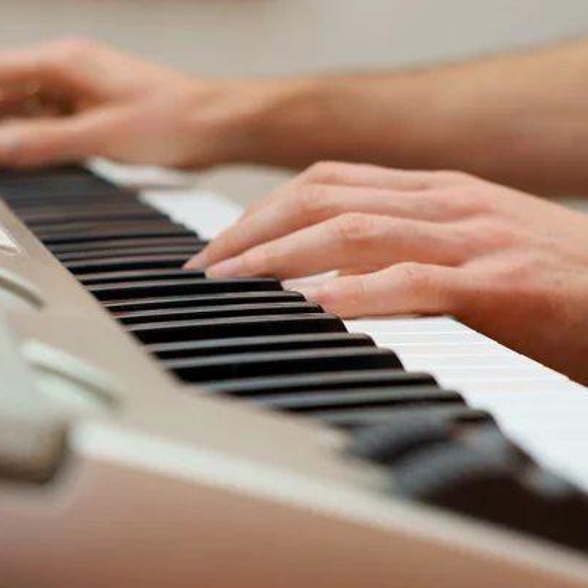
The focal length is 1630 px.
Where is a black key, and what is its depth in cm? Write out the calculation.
Position in the image: (281, 362)
Edge pixels: (166, 368), (396, 356)
Span in the image = √((396 − 166)² + (368 − 356)²) = 230 px
True span ≈ 8.5 cm
Distance from the camera = focal length × true span / span in the image = 1630 × 8.5 / 230 = 60.2 cm
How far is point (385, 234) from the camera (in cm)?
73.0
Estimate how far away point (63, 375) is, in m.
0.529
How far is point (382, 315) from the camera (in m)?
0.699
